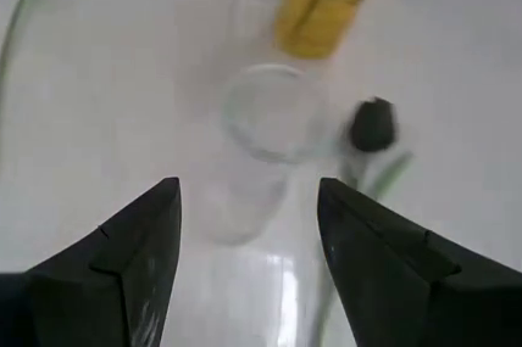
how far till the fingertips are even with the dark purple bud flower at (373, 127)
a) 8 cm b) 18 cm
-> b) 18 cm
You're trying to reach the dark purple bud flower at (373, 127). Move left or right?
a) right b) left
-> a) right
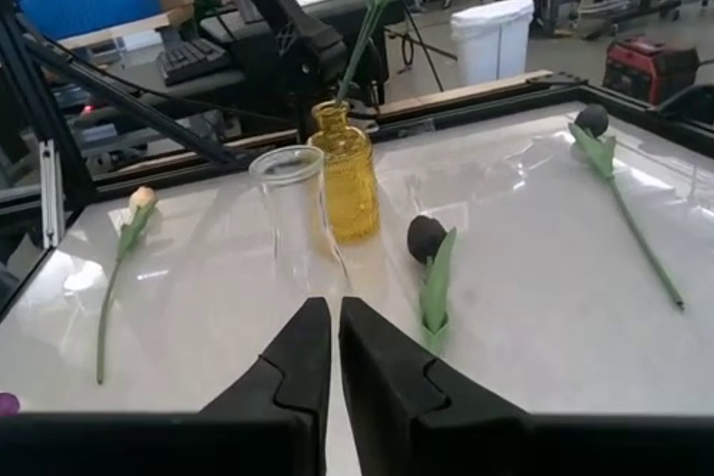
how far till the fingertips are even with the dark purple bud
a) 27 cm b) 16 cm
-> a) 27 cm
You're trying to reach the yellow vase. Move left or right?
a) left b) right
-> b) right
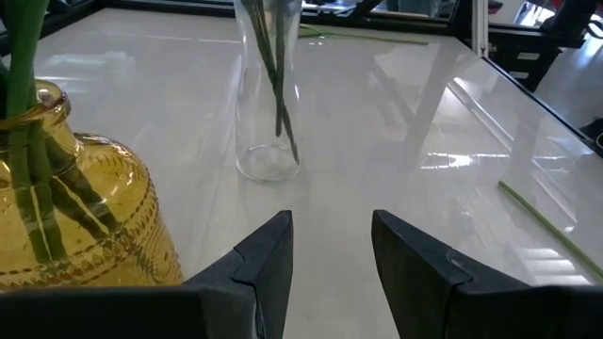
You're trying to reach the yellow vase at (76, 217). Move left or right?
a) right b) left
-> b) left
